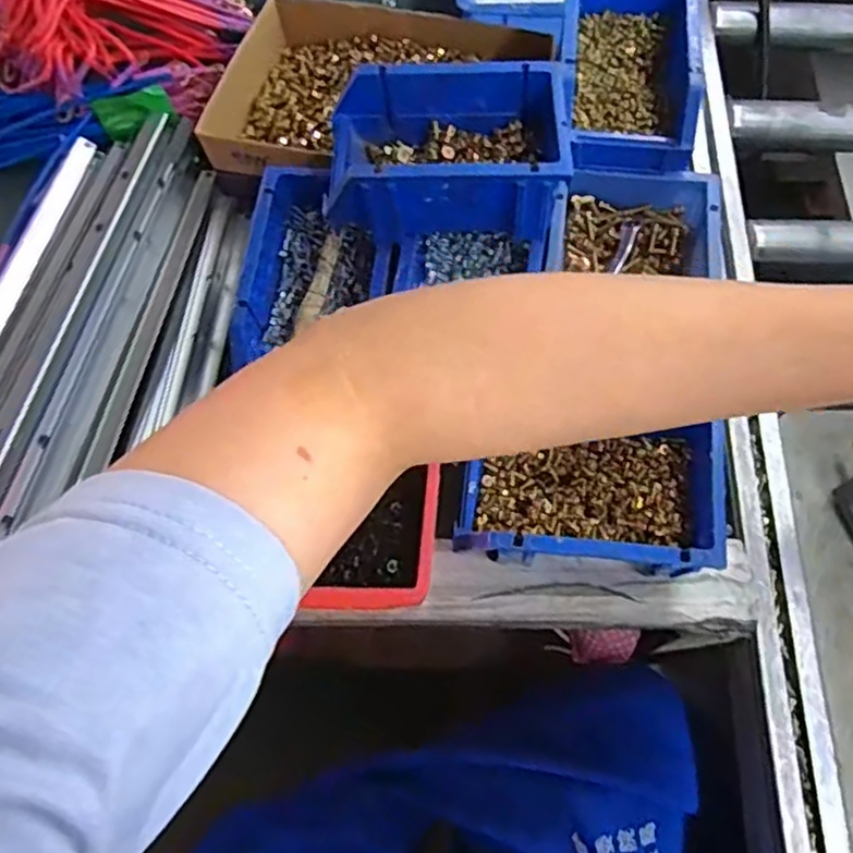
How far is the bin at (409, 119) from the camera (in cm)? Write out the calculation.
Opposite edges: (333, 150), (571, 150)
Physical span ≈ 16.1 cm
Apparent span = 571 − 333 = 238 px
Focal length ≈ 710 px
Distance = focal length × physical span / apparent span = 710 × 16.1 / 238 = 48.0 cm
